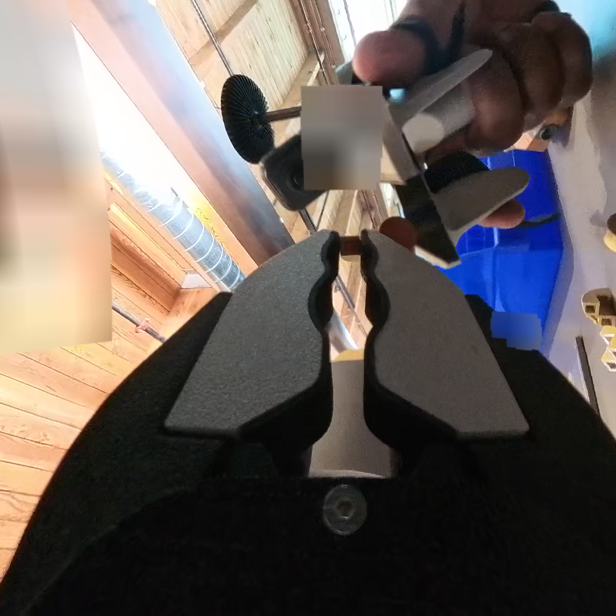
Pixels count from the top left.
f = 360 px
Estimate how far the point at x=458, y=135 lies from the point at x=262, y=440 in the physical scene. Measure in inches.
7.3 in
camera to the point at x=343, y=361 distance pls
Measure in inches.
30.7 in
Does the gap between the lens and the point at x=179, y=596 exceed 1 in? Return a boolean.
True
